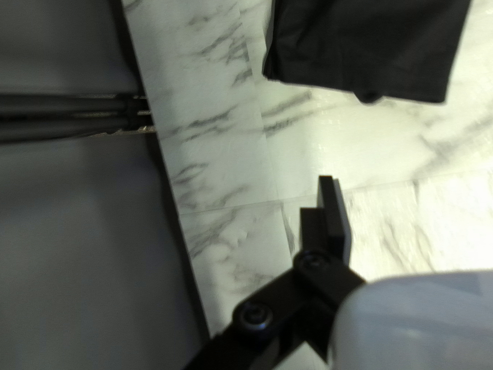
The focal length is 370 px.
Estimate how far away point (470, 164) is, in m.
0.439
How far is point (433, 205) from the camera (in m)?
0.460
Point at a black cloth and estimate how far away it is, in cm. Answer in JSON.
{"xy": [370, 48], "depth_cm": 40.1}
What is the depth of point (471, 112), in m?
0.425
